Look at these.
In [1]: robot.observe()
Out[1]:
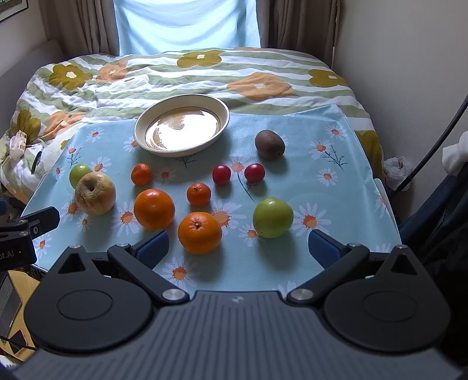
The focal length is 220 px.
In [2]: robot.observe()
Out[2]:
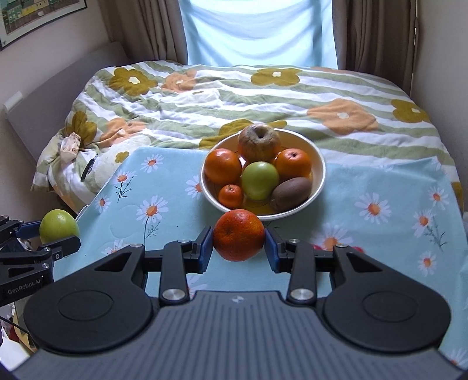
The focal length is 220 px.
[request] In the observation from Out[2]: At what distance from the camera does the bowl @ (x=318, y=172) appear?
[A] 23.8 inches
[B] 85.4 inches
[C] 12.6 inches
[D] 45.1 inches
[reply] C
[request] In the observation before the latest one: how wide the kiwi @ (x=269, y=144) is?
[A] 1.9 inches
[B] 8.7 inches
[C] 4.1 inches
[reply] A
